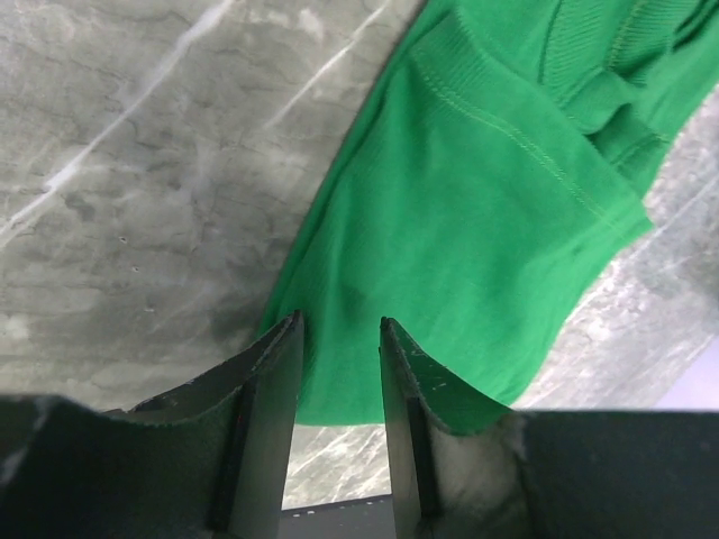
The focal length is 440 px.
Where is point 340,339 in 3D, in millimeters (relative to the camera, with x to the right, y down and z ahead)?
(-7, 26, 173)

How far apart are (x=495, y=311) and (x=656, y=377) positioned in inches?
19.07

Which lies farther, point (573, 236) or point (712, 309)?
point (712, 309)

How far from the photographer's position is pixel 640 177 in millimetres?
192

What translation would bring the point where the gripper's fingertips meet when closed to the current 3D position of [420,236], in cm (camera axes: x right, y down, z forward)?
(3.0, -3.1, 1.8)

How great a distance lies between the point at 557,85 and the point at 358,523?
30.0cm

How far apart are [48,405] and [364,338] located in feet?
0.49

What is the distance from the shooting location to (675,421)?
0.108ft

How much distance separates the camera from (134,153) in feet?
0.38

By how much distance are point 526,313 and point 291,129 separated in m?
0.15

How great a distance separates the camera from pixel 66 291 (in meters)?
0.12

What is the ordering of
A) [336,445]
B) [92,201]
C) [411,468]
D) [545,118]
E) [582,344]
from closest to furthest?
[411,468] → [92,201] → [545,118] → [336,445] → [582,344]

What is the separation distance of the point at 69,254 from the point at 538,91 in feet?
0.49

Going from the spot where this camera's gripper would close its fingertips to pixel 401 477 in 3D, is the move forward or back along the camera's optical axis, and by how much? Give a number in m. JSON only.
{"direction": "back", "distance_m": 0.065}

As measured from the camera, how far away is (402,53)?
0.13 m

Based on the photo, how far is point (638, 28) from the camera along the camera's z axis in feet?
0.53

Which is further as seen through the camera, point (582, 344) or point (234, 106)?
point (582, 344)

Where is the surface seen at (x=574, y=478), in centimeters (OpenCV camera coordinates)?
(1.5, 1.4, 3.0)

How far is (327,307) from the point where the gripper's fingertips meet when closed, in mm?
14

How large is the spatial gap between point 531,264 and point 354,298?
8.4 centimetres

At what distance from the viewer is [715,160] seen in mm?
302

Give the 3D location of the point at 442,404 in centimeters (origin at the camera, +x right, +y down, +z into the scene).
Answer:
(1.5, 2.3, 7.7)

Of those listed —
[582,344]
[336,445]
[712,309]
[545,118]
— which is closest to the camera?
[545,118]

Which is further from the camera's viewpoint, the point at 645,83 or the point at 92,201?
the point at 645,83

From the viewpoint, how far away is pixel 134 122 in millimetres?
111

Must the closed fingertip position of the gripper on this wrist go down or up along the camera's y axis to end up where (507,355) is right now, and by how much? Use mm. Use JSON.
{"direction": "down", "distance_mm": 26}

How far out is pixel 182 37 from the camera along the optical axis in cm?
10.7
